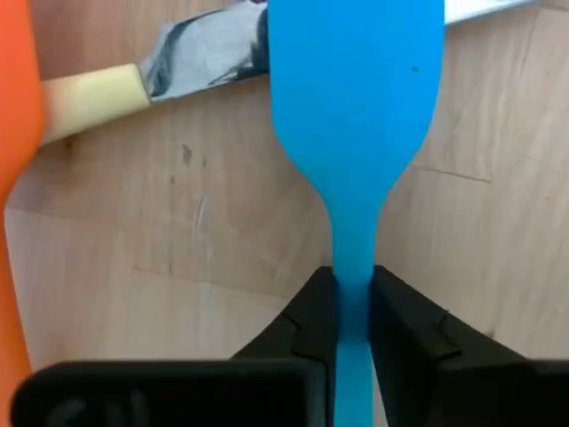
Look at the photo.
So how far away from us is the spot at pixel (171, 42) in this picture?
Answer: Around 8.9 centimeters.
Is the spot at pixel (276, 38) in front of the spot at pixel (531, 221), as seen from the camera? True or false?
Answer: True.
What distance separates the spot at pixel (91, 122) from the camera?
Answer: Around 9.5 centimeters.
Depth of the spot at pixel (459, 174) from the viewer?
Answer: Around 10.3 centimeters.
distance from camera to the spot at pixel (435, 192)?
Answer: Around 10.4 centimeters.
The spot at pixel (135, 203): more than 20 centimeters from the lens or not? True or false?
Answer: False.
